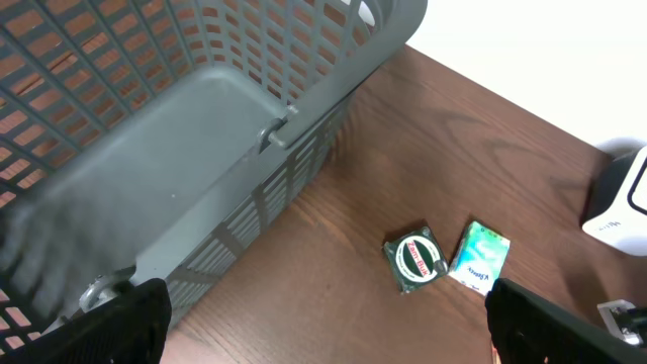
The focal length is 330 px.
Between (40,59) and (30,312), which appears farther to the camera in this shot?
(30,312)

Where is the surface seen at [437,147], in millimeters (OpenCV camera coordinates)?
(165, -53, 489)

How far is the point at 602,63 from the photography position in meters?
0.420

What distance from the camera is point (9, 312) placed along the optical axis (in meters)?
0.345

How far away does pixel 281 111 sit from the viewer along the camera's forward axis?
47.8cm

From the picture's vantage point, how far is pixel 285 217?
428mm

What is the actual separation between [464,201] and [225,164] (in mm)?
333

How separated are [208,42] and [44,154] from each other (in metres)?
0.238

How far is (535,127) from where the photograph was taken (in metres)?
0.518

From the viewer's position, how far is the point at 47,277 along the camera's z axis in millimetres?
373

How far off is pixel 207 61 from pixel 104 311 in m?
0.469

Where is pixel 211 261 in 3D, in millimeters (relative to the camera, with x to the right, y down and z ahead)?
(-95, 65, 270)

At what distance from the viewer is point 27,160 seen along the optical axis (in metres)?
0.359

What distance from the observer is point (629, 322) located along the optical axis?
0.309 m

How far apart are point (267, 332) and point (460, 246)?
259 mm

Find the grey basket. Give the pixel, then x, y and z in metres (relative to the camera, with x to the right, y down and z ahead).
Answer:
[182,120], at (-0.202, -0.087, 0.459)

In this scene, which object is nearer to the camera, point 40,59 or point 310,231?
point 40,59

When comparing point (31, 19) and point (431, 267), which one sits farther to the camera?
point (431, 267)
